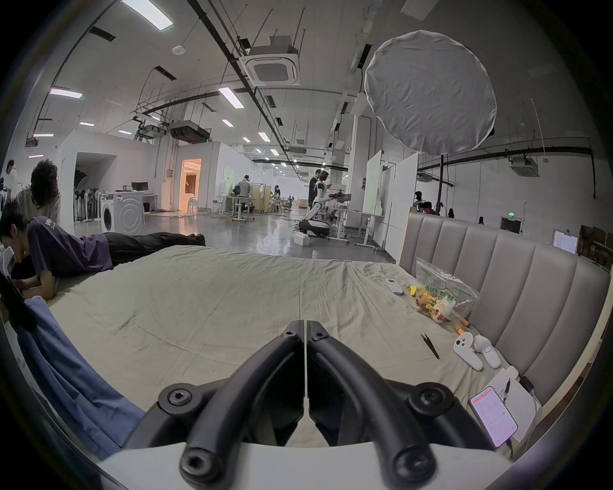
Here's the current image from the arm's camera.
The z-distance from the camera to pixel [372, 170] is 4.0 m.
Of the snack bag at [437, 294] and pixel [283, 246], the camera is closer to the snack bag at [437, 294].
The straight-line distance between pixel [188, 284] and the snack bag at [437, 294] is 0.9 m.
By my estimate, pixel [357, 170] is 5.4 m from the camera.
Pixel [188, 284] has a depth from the camera of 0.6 m.
Of pixel [164, 165] and pixel [363, 282], the one in front from the camera's view is pixel [363, 282].
The estimated depth of pixel [196, 211] from the camera is 5.8 m.
